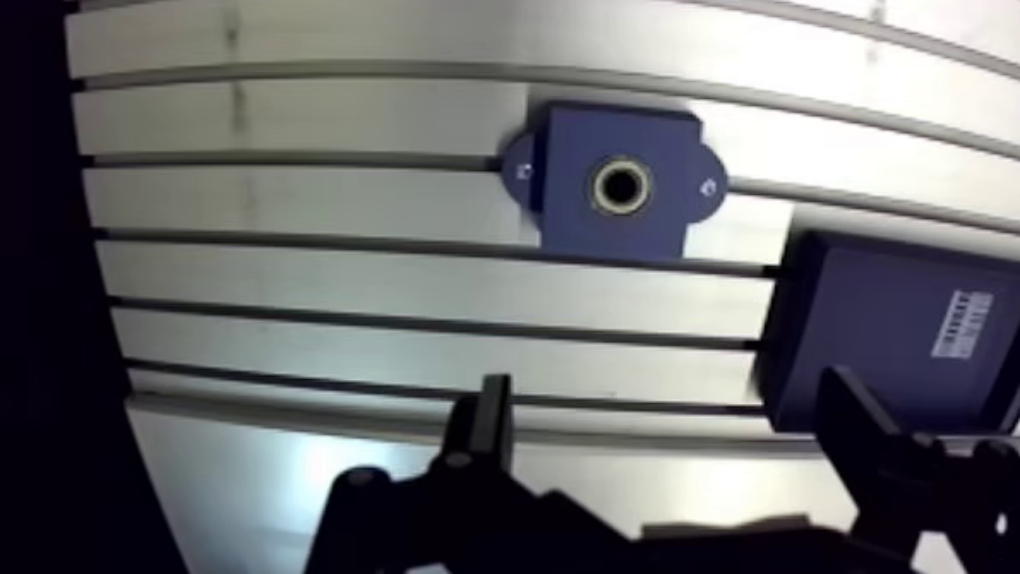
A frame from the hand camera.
The z-distance from the camera to the shallow dark tray at pixel (909,336) is 38.5 cm.
The real-world width of the blue housing at pixel (575,199) is close to 7.7 cm.
Measured along its longest side, the blue housing at pixel (575,199) is about 12.0 cm.
